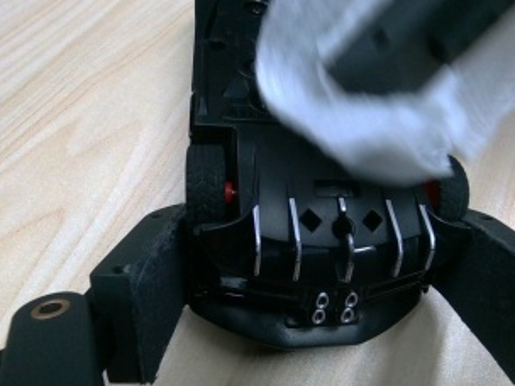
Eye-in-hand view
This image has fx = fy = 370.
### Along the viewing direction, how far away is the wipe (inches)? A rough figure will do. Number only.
3

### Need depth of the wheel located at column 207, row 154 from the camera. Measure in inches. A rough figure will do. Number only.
3

